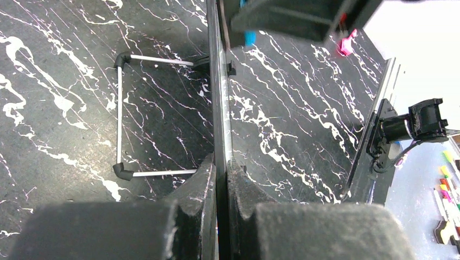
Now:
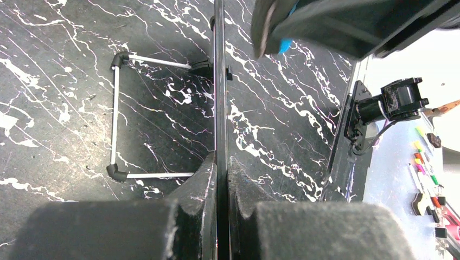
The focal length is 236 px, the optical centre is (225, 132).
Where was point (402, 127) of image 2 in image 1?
[428, 150]
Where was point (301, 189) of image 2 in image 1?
[319, 199]
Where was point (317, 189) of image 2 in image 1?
[335, 201]
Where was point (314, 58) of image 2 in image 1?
[341, 72]
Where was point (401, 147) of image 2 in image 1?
[426, 171]
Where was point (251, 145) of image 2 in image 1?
[274, 150]
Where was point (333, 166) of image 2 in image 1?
[353, 181]
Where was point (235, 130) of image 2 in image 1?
[260, 134]
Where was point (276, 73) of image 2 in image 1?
[303, 84]
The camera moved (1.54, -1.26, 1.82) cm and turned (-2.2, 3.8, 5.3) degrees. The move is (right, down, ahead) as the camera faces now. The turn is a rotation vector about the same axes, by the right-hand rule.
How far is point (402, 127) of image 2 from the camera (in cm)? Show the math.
In image 1: (428, 150)
Lens distortion: small
With the camera's turn undone = (428, 150) rotated by (2.2, -3.8, -5.3) degrees = (402, 123)
Parallax in y = 123 - 127 = -4 px, too small to triangulate
Depth ≈ 74.5 cm
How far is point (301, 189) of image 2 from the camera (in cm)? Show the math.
In image 1: (319, 199)
Lens distortion: small
With the camera's turn undone = (319, 199) rotated by (2.2, -3.8, -5.3) degrees = (306, 180)
Parallax in y = 180 - 189 = -9 px, too small to triangulate
Depth ≈ 42.5 cm
